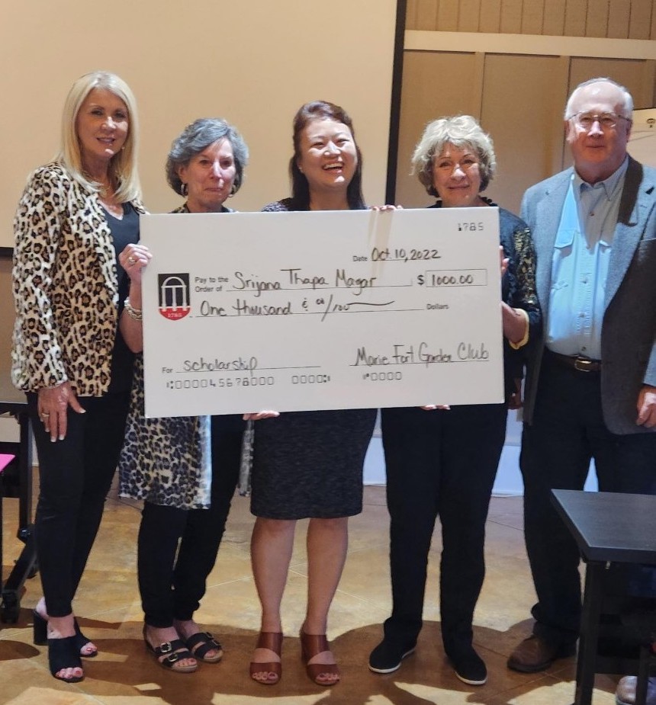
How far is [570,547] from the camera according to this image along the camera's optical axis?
8.22 ft

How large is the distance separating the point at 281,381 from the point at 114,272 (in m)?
0.51

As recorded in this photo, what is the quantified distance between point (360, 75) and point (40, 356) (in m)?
2.73

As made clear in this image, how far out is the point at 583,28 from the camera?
441cm

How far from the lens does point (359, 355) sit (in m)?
2.16

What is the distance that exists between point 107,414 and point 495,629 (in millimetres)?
1445

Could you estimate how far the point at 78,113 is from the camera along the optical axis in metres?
2.19

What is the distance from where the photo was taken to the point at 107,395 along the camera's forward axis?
2252 millimetres

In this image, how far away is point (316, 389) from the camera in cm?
214

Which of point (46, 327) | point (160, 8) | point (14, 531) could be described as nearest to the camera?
point (46, 327)

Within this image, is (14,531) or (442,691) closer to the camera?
(442,691)

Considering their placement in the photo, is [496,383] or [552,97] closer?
[496,383]

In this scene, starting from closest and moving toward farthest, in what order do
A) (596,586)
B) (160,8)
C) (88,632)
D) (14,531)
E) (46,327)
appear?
(596,586), (46,327), (88,632), (14,531), (160,8)

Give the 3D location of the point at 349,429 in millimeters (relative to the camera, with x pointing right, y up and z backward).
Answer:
(58, -205, -2271)

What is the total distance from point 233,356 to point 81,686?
3.28 feet

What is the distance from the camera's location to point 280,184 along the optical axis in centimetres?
439

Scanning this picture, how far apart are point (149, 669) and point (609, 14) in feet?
12.6

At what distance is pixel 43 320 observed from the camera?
211cm

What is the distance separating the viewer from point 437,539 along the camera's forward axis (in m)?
3.69

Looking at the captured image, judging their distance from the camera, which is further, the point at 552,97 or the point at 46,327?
the point at 552,97

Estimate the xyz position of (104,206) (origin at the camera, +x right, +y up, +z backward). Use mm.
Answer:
(-584, 381, -2234)

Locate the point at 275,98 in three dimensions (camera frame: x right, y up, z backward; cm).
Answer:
(-26, 128, -431)

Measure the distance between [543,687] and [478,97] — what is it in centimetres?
305
